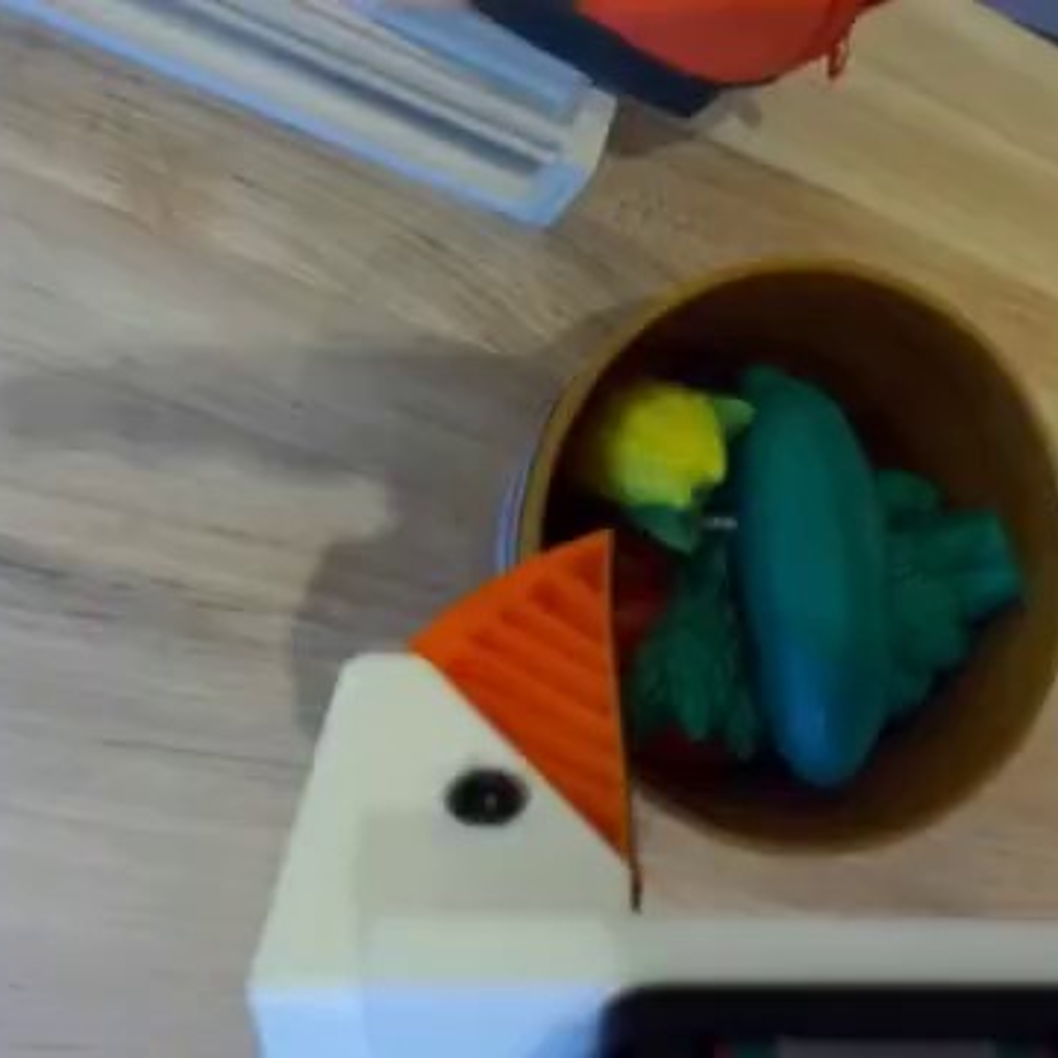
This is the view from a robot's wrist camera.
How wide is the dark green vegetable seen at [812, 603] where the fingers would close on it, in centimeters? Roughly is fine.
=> About 3 cm
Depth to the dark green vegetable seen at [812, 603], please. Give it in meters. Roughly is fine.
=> About 0.23 m
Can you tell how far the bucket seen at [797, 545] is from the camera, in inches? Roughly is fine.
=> About 9 in
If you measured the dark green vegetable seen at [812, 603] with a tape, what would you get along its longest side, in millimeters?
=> About 93 mm
